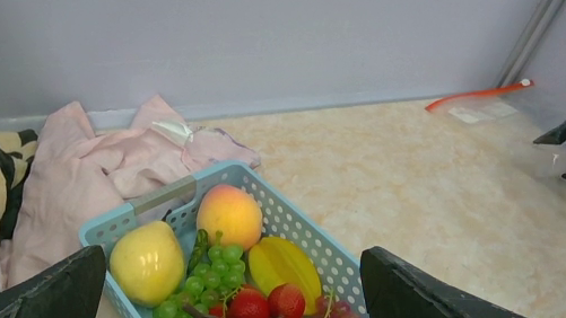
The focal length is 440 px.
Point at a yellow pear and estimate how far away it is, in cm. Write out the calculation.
Pixel: (148, 257)
Edge pixels: (128, 232), (170, 293)
Span in pixels = √((170 − 128)² + (293 − 232)²) = 74 px
Real span ≈ 7.5 cm
Distance from the camera = focal length × real span ÷ span in pixels = 440 × 7.5 ÷ 74 = 44.6 cm
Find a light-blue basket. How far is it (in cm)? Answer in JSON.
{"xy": [308, 237], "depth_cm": 47.5}
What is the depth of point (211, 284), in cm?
43.7
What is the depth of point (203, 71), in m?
0.711
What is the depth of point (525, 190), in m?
0.683
